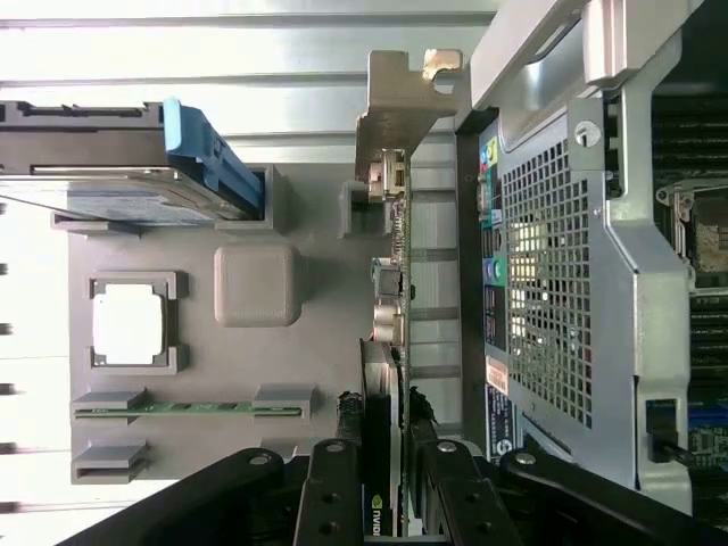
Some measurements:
the case at [546, 286] depth from viewpoint: 7.9 in
est. distance the grey tray at [308, 377] to the gpu at [389, 286]: 6.5 in
the case at [546, 286] ↔ point [476, 264] distance: 3.5 in
d(point [697, 117], point [154, 109]): 12.7 in
point [572, 466] to point [400, 333] dist: 2.6 in
viewer distance to the gpu at [389, 286]: 5.9 in
distance camera to the grey tray at [308, 377]: 11.7 in
